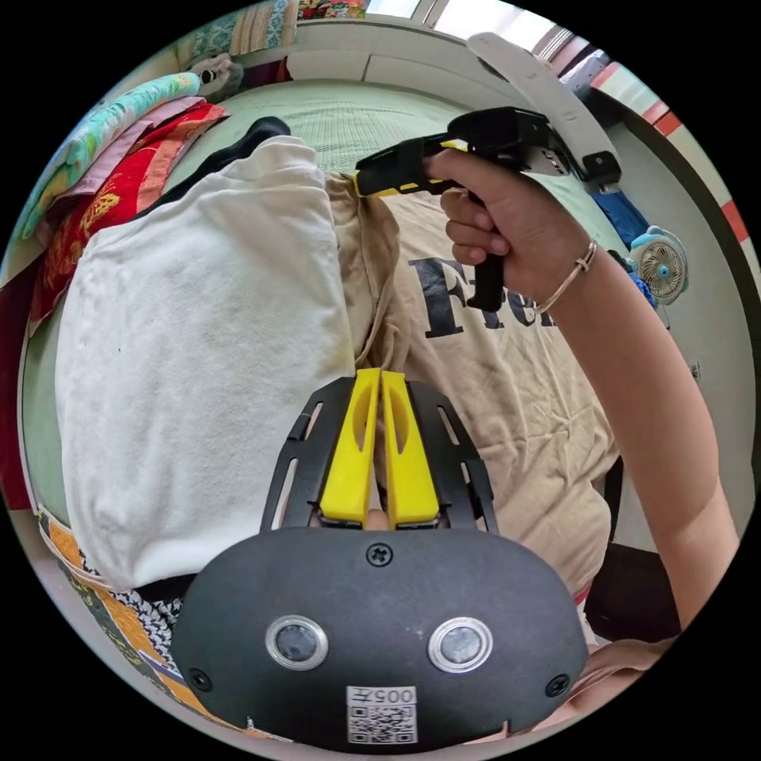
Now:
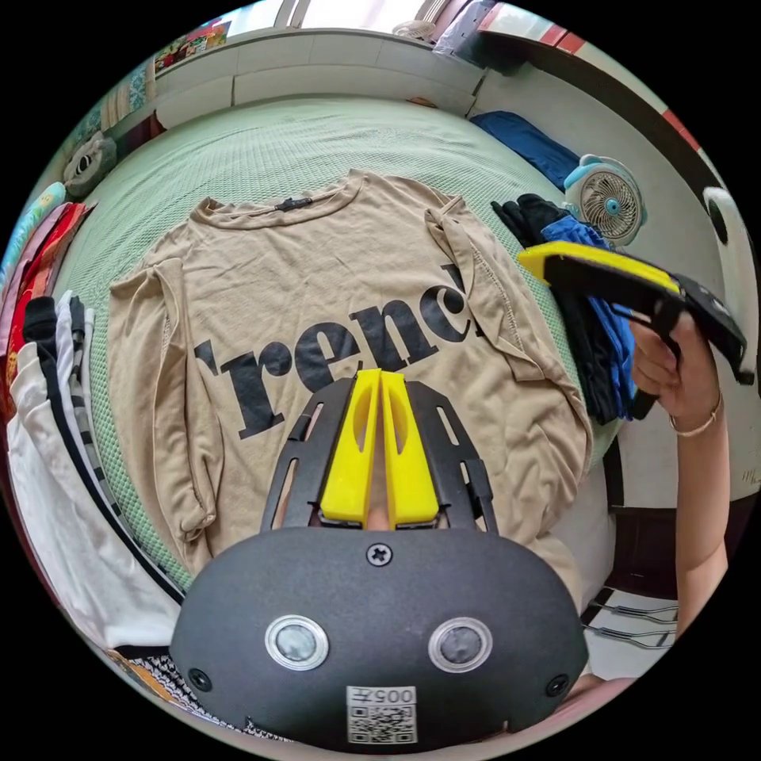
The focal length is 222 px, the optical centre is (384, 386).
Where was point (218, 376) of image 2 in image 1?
[467, 284]
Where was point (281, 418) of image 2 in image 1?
[501, 325]
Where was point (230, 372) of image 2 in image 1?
[474, 286]
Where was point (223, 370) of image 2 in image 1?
[470, 283]
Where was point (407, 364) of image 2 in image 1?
[552, 325]
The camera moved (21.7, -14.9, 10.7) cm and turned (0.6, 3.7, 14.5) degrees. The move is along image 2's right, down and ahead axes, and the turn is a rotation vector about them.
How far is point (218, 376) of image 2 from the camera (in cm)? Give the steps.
Same point in image 1: (467, 284)
Lens distortion: too large to triangulate
Estimated depth ≈ 17.8 cm
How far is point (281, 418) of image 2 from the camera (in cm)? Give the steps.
Same point in image 1: (501, 325)
Lens distortion: too large to triangulate
Estimated depth ≈ 19.0 cm
